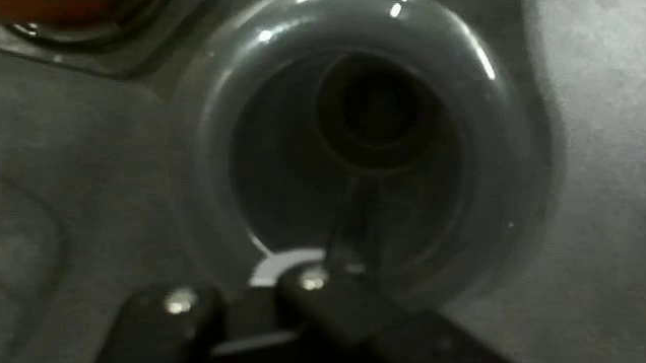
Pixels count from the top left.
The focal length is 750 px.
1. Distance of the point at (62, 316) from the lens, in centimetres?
33.0 cm
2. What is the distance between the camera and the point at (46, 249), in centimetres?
32.4 cm
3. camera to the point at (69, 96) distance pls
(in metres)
0.309 m
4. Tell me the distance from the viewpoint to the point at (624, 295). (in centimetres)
29.6 cm
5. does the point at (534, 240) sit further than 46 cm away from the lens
No
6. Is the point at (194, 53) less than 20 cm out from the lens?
No
